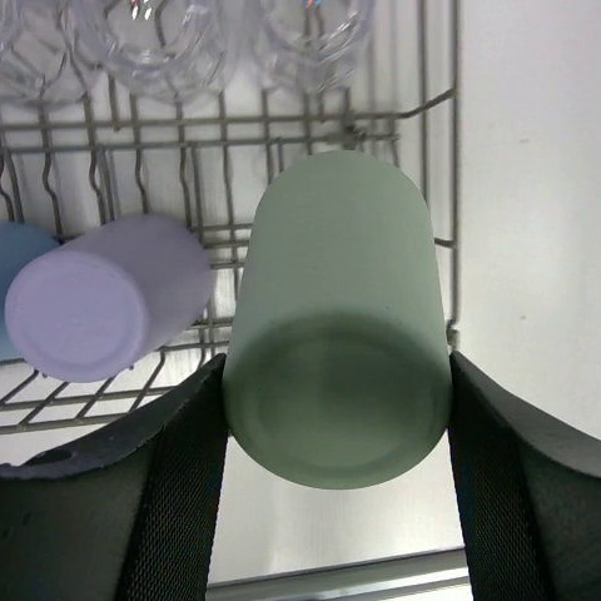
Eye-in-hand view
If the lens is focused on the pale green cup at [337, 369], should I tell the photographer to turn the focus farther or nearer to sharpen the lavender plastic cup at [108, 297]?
farther
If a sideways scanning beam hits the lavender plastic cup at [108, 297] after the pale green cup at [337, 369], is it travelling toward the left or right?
left
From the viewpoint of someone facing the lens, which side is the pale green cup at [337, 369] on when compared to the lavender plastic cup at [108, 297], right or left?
left
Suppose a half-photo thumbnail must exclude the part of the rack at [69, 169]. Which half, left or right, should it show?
right
